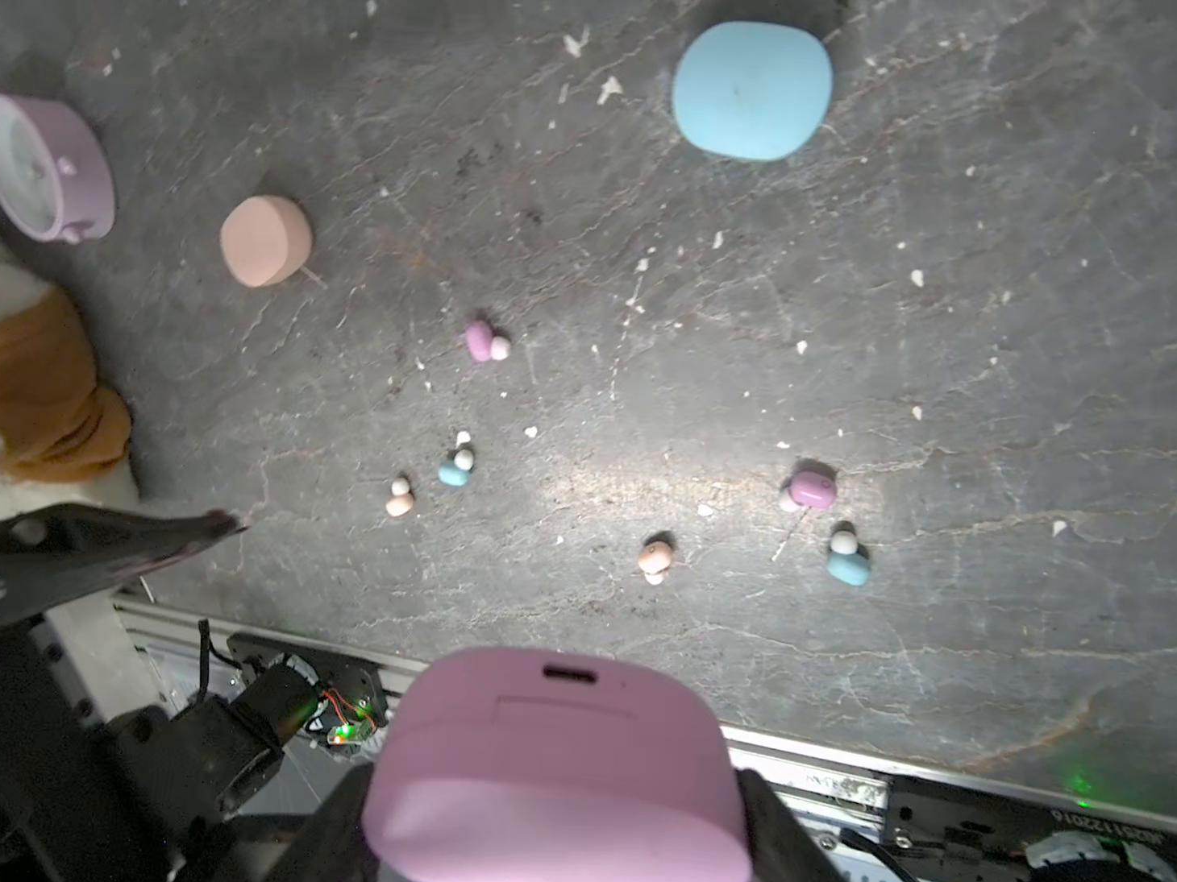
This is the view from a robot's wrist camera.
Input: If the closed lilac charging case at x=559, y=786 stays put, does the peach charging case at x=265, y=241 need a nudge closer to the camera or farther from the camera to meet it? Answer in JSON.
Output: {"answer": "closer"}
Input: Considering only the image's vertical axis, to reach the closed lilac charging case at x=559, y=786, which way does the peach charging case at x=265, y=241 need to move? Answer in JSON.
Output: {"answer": "down"}
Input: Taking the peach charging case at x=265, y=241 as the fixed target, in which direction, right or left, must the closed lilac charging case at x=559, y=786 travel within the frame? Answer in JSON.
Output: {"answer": "left"}
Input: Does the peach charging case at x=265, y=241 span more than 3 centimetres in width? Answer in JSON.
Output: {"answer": true}
